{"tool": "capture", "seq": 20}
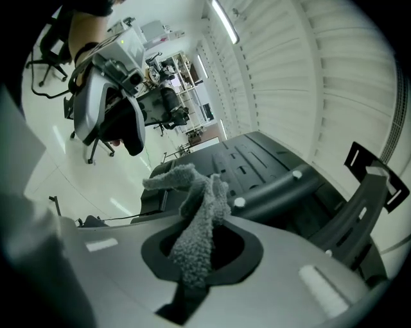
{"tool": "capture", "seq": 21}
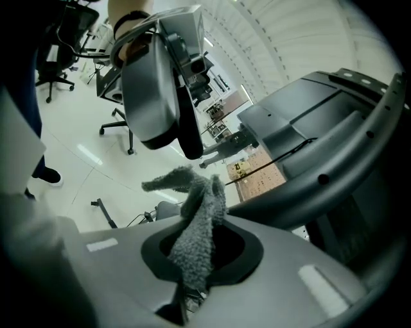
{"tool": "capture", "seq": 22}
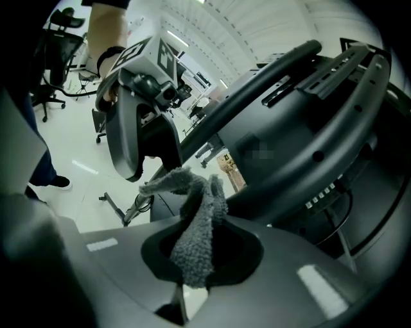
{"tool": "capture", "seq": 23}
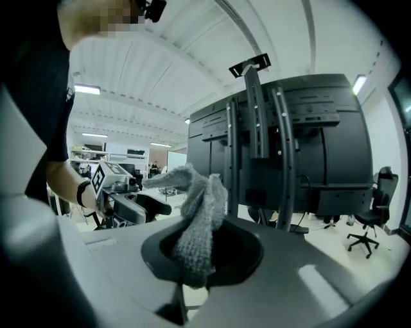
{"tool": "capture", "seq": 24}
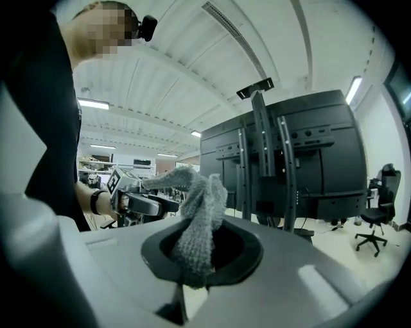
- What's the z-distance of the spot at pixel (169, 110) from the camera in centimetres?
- About 222 cm.
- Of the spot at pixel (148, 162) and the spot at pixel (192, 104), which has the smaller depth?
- The spot at pixel (192, 104).
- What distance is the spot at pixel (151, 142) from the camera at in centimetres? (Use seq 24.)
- About 398 cm.
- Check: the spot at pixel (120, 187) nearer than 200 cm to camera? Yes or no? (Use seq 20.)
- Yes.
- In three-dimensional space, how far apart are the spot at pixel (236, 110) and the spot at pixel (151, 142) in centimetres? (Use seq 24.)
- About 369 cm.
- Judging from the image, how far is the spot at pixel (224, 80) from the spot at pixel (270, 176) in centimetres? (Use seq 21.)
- About 491 cm.
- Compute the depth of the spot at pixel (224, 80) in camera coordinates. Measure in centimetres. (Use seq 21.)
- About 395 cm.
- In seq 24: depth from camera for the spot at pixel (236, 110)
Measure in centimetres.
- About 222 cm.
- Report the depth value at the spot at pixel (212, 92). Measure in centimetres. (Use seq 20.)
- About 431 cm.
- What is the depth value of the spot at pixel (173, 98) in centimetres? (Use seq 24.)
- About 184 cm.
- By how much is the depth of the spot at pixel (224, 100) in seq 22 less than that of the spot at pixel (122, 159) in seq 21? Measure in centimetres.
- 59 cm.
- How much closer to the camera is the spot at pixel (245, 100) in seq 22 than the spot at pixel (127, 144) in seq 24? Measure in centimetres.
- 393 cm.
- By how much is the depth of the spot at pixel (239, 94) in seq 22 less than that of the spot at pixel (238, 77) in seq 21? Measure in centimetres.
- 343 cm.
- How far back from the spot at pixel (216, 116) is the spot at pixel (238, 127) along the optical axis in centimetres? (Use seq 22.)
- About 7 cm.
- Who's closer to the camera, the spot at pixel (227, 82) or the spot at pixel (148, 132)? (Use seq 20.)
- The spot at pixel (148, 132).
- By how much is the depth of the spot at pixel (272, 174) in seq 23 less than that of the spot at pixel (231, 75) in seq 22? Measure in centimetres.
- 283 cm.
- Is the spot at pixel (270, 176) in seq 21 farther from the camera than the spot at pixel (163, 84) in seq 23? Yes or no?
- Yes.
